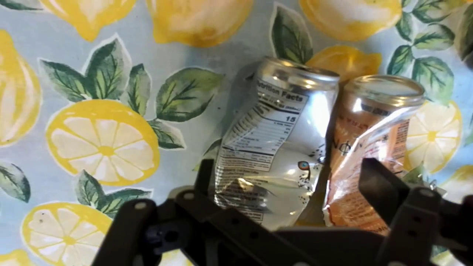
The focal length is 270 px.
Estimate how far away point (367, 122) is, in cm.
19.2
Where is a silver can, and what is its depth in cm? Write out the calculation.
Pixel: (276, 144)
Opposite edges: (228, 127), (324, 158)
Size in pixels = sqrt((324 - 228)^2 + (158 - 127)^2) = 101 px
Physical size: about 7.7 cm
Distance = focal length * physical size / size in pixels = 270 * 7.7 / 101 = 20.6 cm
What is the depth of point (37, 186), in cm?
21.9
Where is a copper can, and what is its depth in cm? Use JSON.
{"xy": [366, 138], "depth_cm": 20.0}
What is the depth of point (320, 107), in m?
0.18
